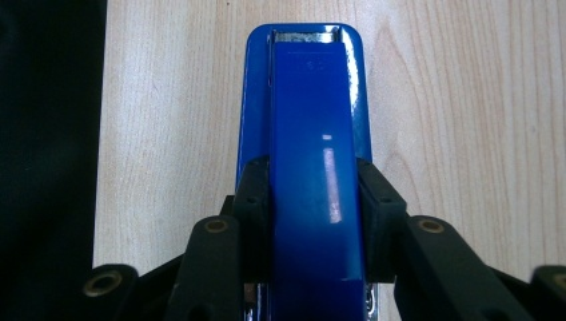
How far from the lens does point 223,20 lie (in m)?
0.133

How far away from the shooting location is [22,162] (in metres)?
0.135

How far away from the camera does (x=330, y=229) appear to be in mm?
76

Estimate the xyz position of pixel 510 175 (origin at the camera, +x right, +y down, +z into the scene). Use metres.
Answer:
(0.096, 0.007, 0.122)

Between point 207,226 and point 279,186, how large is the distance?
2.2 cm

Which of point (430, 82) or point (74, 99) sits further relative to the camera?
point (74, 99)

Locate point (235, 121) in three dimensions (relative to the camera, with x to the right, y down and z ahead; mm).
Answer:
(-21, -17, 128)

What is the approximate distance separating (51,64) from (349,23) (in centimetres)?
14.9

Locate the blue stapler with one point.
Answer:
(314, 154)

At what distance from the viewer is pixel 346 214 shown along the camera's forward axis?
0.254ft

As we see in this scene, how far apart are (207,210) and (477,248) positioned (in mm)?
115

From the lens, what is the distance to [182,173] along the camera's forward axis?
12.8 cm

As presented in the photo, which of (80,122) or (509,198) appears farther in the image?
(80,122)

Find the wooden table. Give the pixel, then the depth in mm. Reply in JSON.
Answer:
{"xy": [467, 100], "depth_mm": 125}

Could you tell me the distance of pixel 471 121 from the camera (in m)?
0.124

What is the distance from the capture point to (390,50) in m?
0.129

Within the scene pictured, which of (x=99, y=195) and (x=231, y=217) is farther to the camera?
(x=99, y=195)

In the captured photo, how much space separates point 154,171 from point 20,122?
71mm

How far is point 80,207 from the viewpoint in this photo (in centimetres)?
14.5
